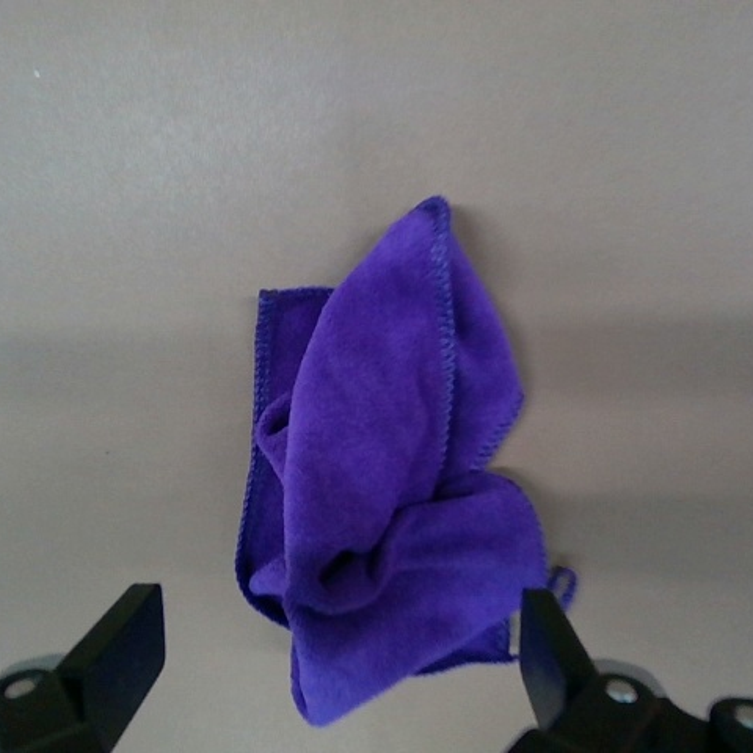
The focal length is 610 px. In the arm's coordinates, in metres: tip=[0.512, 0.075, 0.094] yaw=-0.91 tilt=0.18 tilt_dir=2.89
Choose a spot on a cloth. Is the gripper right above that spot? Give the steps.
Cloth: pixel (386, 548)
Spot straight below the gripper: (370, 534)
Gap right in the picture ≈ 0.004 m
Gap up in the picture ≈ -0.012 m
Picture right, in the arm's axes = (cos(yaw), sin(yaw)) = (cos(-0.91), sin(-0.91)) = (0.614, -0.790)
Picture up, in the arm's axes = (-sin(yaw), cos(yaw)) = (0.790, 0.614)
Move = gap right × picture right + gap up × picture up = 0.004 × (0.614, -0.790) + (-0.012) × (0.790, 0.614) = (-0.007, -0.011) m
New position = tip + move = (0.512, 0.075) + (-0.007, -0.011) = (0.505, 0.064) m
Distance to move = √((-0.007)² + (-0.011)²) = 0.013 m
Lined up (within 0.02 m)? 0.013 < 0.02, so yes
